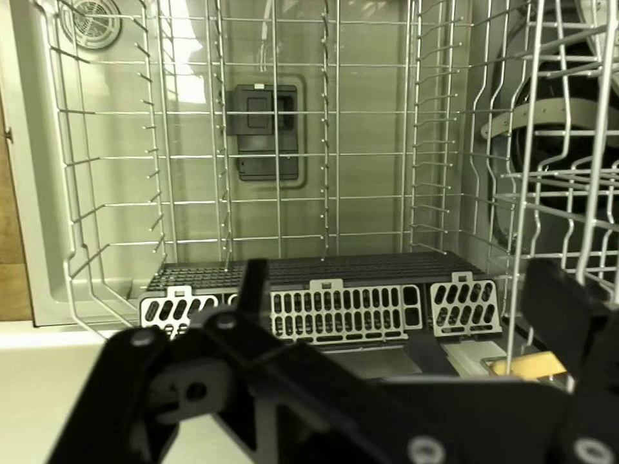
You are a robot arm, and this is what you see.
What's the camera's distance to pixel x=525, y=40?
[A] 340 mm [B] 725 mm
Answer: B
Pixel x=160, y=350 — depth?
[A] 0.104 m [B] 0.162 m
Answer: A
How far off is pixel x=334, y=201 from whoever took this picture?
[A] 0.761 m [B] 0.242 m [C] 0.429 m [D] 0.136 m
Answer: A
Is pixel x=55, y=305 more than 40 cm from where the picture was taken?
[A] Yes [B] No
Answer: A
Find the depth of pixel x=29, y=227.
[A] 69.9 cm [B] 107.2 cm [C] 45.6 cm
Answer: A
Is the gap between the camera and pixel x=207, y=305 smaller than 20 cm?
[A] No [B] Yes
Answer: A
